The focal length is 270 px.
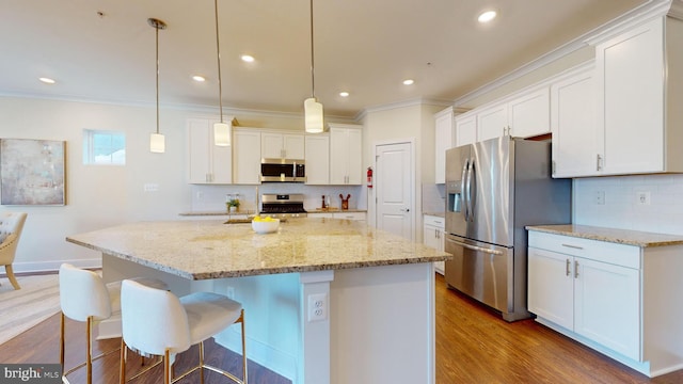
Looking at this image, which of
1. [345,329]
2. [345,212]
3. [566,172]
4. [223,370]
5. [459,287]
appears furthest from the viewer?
[345,212]

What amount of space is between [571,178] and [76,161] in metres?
6.51

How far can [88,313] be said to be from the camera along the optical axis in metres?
1.41

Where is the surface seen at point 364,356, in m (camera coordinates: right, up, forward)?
(0.12, -0.84, 1.39)

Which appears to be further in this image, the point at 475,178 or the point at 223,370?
the point at 475,178

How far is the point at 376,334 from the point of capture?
141 centimetres

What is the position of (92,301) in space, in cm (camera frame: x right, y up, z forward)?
(-127, -56, 139)

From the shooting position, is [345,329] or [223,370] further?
[223,370]

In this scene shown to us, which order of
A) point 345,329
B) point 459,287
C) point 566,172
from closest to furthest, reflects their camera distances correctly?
point 345,329
point 566,172
point 459,287

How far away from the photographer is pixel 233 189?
4.74 m

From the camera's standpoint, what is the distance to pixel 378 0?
207 cm

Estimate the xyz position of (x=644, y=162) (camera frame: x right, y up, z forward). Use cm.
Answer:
(215, 21, 194)

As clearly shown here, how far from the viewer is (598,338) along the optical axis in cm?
202

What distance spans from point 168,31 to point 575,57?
12.7ft

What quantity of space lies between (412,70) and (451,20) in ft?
3.16

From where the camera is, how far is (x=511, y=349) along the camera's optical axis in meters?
2.12

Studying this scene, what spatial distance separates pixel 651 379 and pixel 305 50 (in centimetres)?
374

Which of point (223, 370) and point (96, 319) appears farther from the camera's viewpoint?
point (223, 370)

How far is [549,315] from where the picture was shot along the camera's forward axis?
2369 mm

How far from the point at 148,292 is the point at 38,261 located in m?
4.80

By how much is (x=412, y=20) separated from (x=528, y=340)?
2.84m

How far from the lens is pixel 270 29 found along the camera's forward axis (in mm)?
2424

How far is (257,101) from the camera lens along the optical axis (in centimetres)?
438
